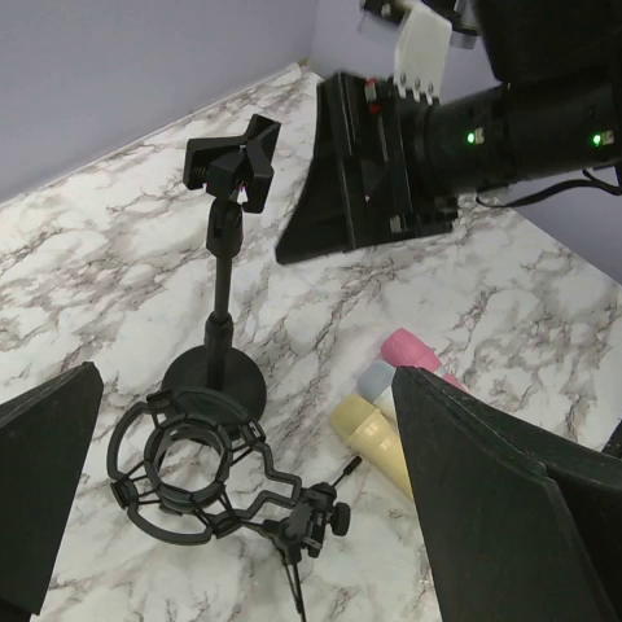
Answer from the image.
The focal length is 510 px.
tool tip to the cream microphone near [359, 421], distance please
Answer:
Roughly 14.3 inches.
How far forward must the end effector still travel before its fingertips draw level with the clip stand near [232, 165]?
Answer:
Roughly 6.2 inches.
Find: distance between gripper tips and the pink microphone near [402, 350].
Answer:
Roughly 16.8 inches.
